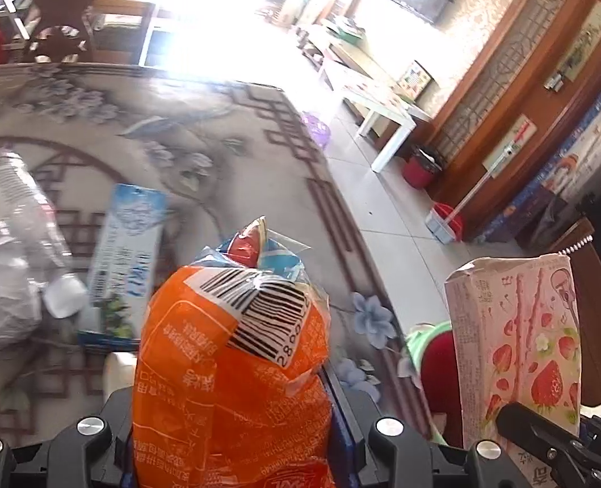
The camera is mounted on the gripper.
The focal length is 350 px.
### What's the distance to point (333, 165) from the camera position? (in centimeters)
approximately 206.7 centimeters

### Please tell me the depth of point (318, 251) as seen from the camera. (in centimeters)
approximately 38.7 centimeters

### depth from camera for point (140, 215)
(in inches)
approximately 10.4 inches

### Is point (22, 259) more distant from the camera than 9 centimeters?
yes

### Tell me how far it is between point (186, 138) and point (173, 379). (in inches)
approximately 16.3 inches

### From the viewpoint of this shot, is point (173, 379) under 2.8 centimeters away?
no

